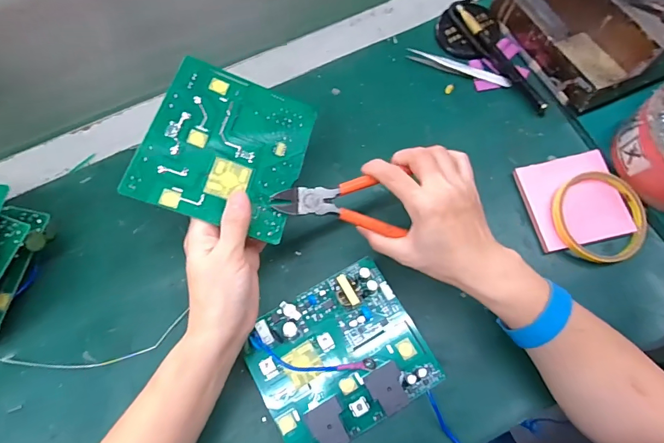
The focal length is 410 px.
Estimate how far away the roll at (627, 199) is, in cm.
37.3
